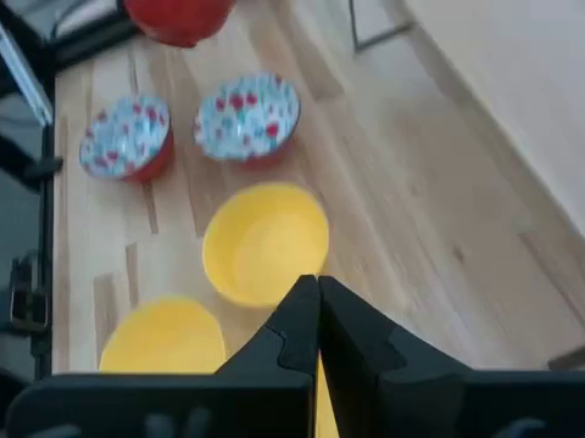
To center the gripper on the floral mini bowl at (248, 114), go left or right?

left

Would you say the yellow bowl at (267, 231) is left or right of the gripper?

left

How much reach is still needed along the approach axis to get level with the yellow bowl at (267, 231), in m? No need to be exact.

0.28 meters

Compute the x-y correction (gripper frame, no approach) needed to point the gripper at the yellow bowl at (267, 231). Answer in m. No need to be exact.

left: 0.02 meters and down: 0.10 meters

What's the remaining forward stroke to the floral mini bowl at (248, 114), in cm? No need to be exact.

39 centimeters

